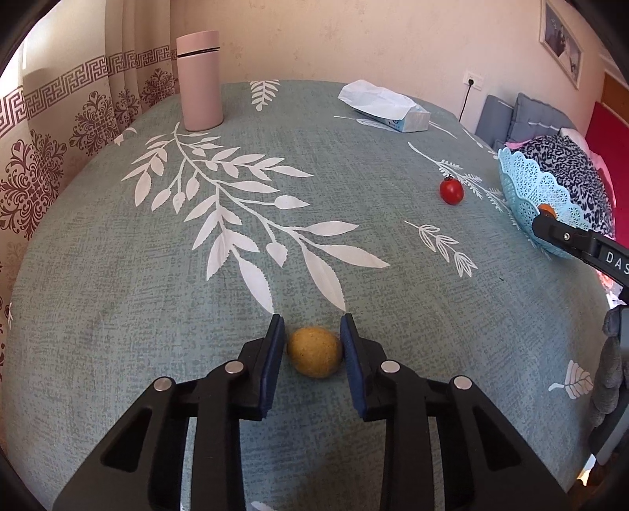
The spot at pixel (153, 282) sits 139 millimetres from the camera.
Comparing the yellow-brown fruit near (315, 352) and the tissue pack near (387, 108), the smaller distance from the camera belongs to the yellow-brown fruit.
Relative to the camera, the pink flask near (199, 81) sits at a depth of 244 millimetres.
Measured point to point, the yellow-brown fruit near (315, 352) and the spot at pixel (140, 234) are 166 millimetres apart.
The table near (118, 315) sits 117 millimetres from the camera.
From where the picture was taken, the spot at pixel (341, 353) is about 112 millimetres away.
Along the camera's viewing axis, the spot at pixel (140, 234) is 163 millimetres out.
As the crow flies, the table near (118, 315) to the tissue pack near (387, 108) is 427 millimetres.
